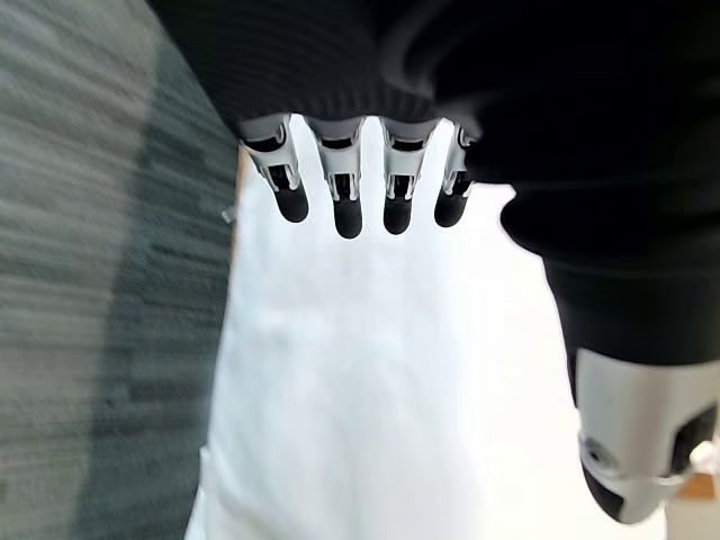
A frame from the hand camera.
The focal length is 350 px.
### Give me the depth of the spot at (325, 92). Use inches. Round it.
Roughly 3 in.

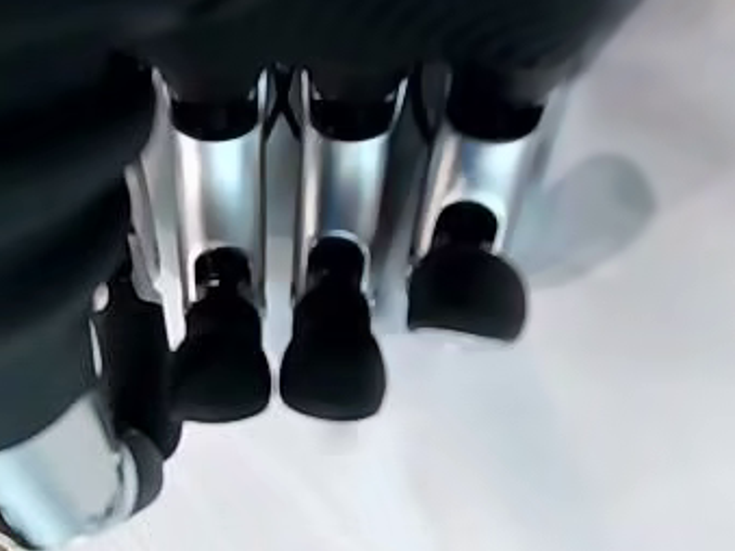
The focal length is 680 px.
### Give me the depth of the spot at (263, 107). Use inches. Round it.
Roughly 4 in.

